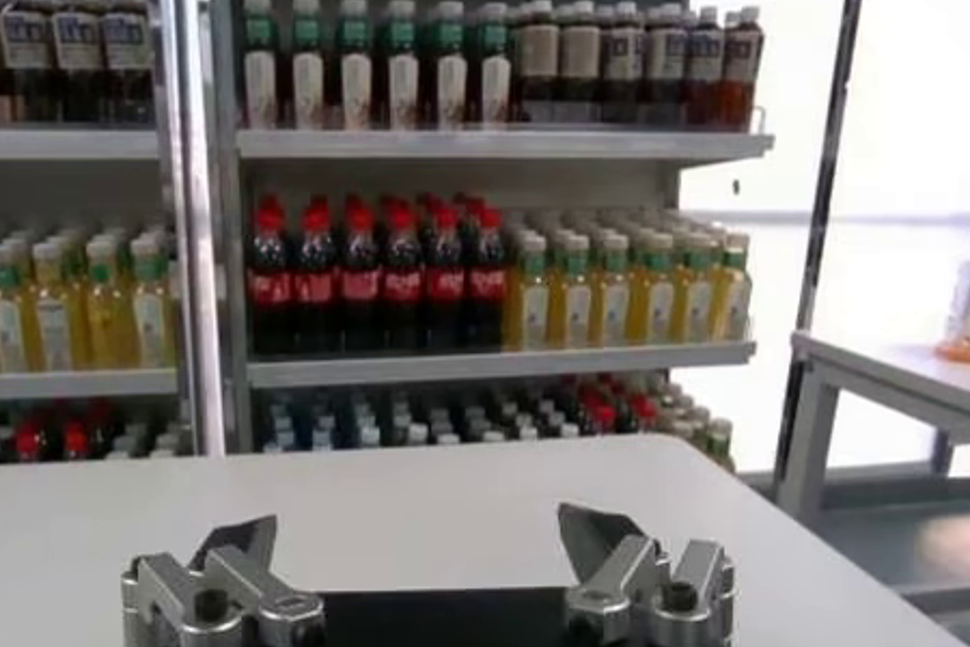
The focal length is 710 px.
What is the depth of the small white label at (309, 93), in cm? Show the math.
Actual size: about 11.1 cm
Edge pixels: (309, 52), (309, 128)
Apparent size = 128 - 52 = 76 px
Depth = focal length * actual size / apparent size = 710 * 11.1 / 76 = 103.7 cm
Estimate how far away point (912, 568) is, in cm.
187.0
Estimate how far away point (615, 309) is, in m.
1.210
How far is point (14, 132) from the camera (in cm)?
101.5
